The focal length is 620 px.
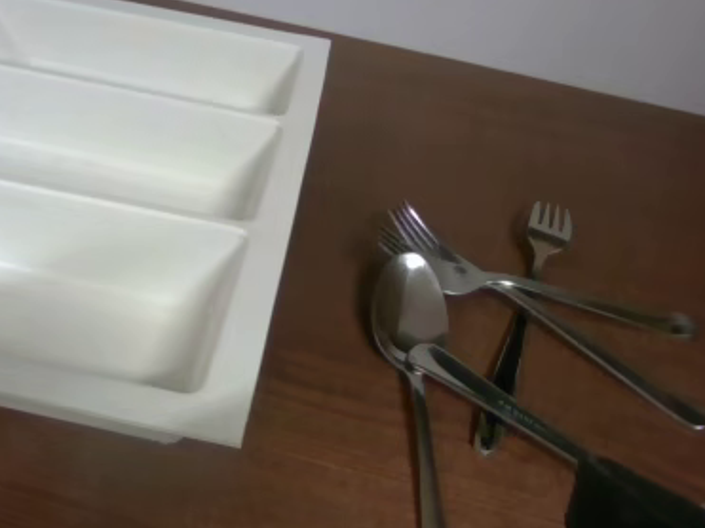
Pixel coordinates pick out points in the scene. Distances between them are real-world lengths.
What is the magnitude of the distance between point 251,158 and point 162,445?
0.179 m

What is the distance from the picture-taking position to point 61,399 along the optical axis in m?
0.191

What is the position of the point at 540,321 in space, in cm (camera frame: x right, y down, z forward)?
(10.0, 3.1, 35.1)

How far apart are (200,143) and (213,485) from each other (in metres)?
0.205

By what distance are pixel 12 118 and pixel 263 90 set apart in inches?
6.78

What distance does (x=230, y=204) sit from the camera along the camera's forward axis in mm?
358

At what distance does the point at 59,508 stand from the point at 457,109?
0.418m

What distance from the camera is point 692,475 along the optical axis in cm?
29.9

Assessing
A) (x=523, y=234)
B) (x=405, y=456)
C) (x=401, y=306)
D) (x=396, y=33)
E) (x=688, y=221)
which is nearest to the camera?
(x=405, y=456)

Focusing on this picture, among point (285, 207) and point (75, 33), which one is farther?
point (75, 33)

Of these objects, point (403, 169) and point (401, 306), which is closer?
point (401, 306)

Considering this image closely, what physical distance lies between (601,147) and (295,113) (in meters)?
0.284

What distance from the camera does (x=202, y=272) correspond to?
0.288 m

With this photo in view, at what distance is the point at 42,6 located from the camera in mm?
408

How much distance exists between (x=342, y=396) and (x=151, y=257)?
0.365 feet

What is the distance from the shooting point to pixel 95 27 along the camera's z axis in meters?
0.417

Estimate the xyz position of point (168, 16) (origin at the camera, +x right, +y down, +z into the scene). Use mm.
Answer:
(-130, -175, 419)

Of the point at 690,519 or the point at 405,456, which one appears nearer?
the point at 690,519

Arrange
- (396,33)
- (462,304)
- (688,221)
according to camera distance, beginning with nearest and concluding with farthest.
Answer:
(462,304) → (688,221) → (396,33)

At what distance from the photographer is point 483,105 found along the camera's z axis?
0.534m

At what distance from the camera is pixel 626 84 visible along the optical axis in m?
0.598

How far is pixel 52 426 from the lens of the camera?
0.779 feet

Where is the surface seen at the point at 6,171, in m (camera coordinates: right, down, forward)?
(-0.204, -0.054, 0.339)
